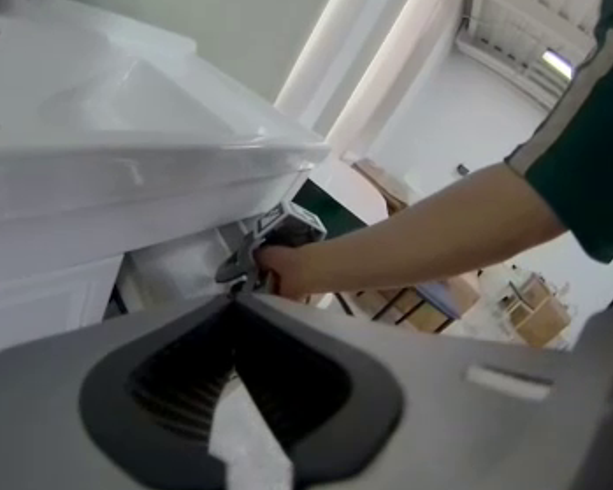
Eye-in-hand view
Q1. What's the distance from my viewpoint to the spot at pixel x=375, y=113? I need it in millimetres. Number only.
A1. 2733

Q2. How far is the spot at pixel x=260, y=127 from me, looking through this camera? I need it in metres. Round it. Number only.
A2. 0.42

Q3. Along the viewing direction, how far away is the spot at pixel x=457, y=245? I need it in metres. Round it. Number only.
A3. 0.28

